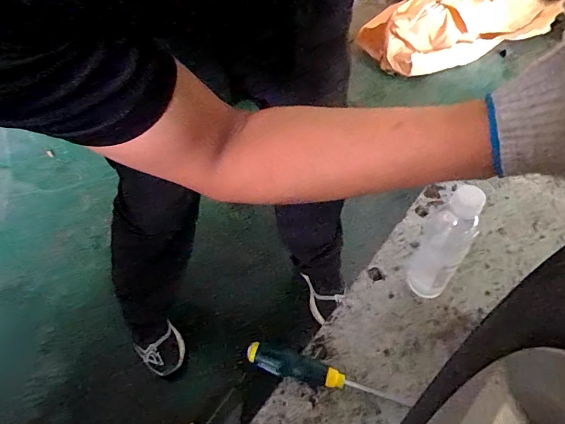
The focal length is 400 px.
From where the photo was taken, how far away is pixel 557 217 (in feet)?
2.176

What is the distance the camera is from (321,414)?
0.510 m

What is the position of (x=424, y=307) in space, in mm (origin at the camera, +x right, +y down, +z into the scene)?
(203, 136, 579)

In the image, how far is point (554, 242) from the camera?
24.97 inches

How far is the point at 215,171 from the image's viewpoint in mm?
357

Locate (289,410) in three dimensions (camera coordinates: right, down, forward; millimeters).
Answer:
(9, 251, 514)

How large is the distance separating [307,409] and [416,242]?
0.300m

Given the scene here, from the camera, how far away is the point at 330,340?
0.563 m

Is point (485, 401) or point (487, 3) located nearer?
point (485, 401)

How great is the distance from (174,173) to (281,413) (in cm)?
33.9

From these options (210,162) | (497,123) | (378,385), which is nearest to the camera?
(497,123)

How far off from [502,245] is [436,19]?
1431 mm

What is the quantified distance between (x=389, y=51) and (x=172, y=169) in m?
1.525

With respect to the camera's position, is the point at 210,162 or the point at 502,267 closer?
the point at 210,162

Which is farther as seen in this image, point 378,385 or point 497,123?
point 378,385

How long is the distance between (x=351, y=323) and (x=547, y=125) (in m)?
0.400

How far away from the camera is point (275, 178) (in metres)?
0.351

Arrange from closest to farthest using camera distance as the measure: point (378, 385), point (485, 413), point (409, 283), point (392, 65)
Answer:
point (485, 413)
point (378, 385)
point (409, 283)
point (392, 65)

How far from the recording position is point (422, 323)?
566mm

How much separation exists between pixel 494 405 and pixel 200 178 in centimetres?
27.1

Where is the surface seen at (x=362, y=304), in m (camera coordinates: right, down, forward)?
(0.117, 0.135, 0.590)

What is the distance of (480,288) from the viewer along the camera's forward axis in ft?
1.952

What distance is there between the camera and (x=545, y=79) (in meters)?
0.243
